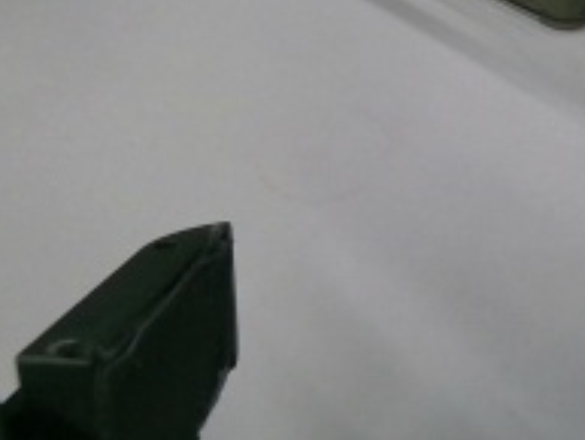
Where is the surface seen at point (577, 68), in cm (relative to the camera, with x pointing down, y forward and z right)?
(-4.8, 19.5, 9.0)

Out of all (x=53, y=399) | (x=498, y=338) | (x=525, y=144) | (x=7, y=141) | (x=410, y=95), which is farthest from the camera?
(x=7, y=141)

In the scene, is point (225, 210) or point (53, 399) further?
point (225, 210)

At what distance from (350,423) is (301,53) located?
13.2cm

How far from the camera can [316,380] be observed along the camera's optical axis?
14.7 cm

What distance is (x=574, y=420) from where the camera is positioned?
0.127m

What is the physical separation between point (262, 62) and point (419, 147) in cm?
6.9

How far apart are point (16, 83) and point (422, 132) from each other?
0.141 meters

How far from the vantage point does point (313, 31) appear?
0.232 metres

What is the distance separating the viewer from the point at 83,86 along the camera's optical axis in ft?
0.773

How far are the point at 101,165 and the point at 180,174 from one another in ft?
0.084

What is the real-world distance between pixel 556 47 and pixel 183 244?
16.3 cm

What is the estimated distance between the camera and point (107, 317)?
0.073 meters

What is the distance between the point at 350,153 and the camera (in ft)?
0.625

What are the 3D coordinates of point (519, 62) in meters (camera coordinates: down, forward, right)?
(-0.051, 0.202, 0.073)

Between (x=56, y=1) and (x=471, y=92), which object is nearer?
(x=471, y=92)

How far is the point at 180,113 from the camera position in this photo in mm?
217

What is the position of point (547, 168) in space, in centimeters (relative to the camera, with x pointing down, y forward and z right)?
(-1.4, 17.1, 6.9)

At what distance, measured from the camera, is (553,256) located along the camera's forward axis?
153mm

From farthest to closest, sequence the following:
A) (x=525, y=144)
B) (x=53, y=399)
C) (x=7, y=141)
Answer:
(x=7, y=141) > (x=525, y=144) > (x=53, y=399)

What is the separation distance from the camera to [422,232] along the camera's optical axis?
0.167 m

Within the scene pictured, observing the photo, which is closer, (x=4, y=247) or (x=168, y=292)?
(x=168, y=292)

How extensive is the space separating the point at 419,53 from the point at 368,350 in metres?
0.110
